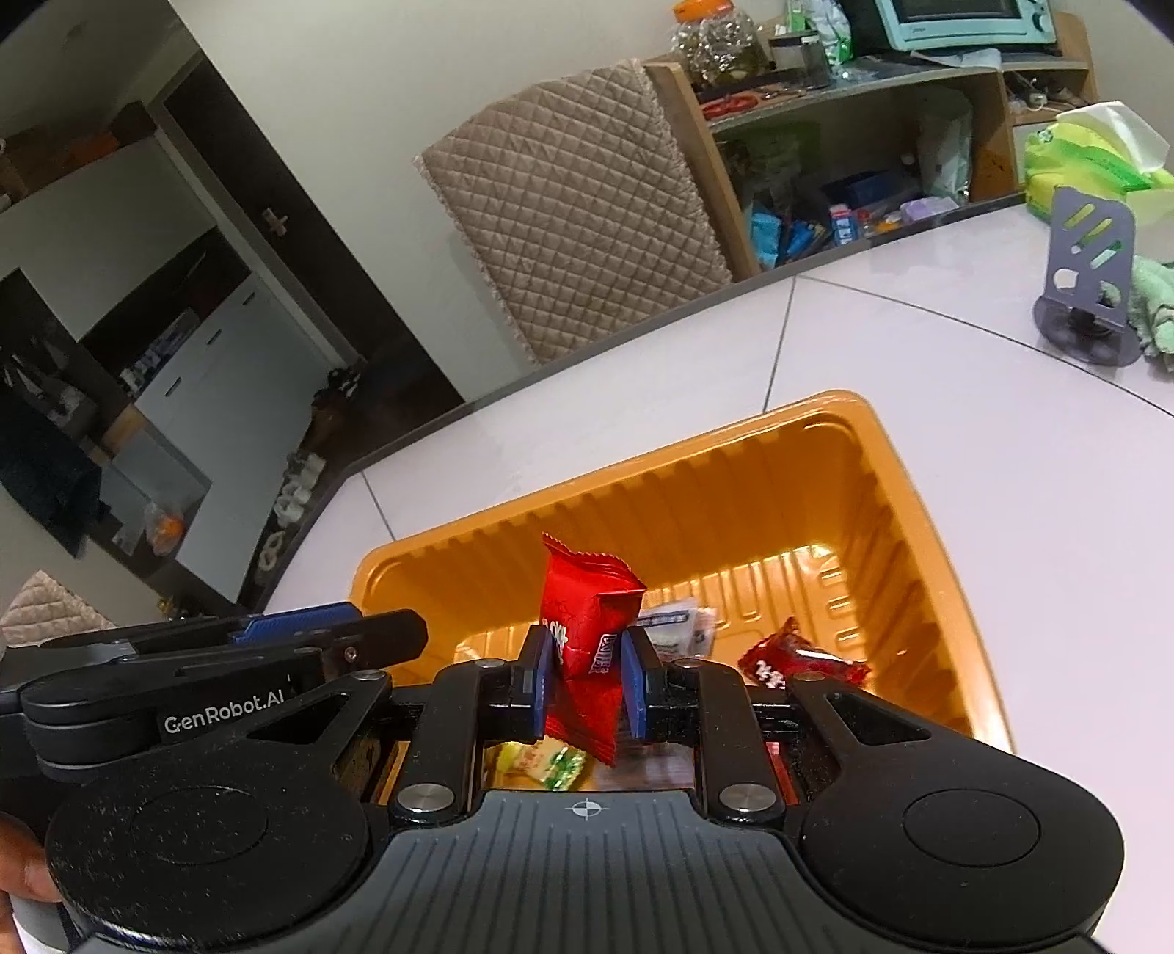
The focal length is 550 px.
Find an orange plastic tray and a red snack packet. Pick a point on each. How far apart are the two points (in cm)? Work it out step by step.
Orange plastic tray: at (891, 470), depth: about 18.1 cm
Red snack packet: at (585, 621), depth: about 14.1 cm
Difference in the image plane: about 12.1 cm
Depth difference = 18.1 - 14.1 = 4.0 cm
Distance = sqrt(difference in the image plane^2 + depth difference^2) = sqrt(12.1^2 + 4.0^2) = 12.7 cm
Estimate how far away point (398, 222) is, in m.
1.078
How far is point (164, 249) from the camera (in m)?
1.793
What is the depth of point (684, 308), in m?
0.440
